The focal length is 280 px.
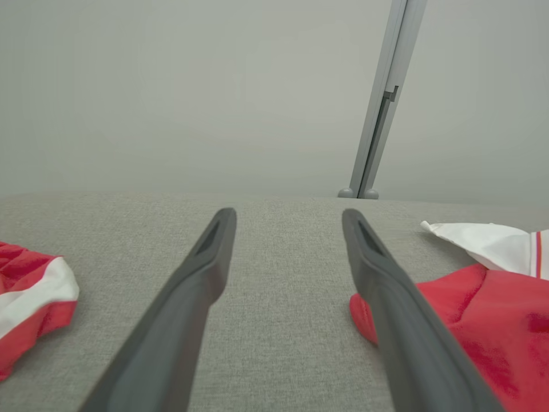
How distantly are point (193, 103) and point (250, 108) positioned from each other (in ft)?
0.399

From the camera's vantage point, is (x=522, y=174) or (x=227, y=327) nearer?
(x=227, y=327)

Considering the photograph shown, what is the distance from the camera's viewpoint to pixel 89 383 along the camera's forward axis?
17.7 cm

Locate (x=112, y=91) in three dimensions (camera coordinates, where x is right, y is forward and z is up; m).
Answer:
(-0.335, 0.594, 0.238)

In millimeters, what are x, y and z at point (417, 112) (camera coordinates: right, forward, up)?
(334, 622, 218)

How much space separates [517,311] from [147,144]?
0.689m

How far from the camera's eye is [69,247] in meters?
0.283

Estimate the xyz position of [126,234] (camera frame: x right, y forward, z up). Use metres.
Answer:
(-0.156, 0.306, -0.030)

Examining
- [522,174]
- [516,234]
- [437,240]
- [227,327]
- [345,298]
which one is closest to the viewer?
[227,327]

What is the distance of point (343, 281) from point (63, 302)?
0.701 feet

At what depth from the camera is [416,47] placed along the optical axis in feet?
1.815

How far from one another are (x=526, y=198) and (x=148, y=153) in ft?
3.363

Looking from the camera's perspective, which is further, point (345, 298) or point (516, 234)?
point (516, 234)

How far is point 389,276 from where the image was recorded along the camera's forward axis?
7.2 cm

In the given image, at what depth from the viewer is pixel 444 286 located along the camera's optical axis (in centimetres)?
23.2

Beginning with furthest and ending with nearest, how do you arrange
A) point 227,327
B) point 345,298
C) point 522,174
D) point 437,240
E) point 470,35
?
point 522,174 > point 470,35 > point 437,240 > point 345,298 > point 227,327

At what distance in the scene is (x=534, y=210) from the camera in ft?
1.463

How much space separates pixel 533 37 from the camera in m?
0.533

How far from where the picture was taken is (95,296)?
0.232 metres

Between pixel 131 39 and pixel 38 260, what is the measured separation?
0.492 meters

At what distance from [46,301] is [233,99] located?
50.9 centimetres

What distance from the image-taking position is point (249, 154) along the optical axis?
66.6cm

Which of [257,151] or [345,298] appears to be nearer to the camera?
[345,298]
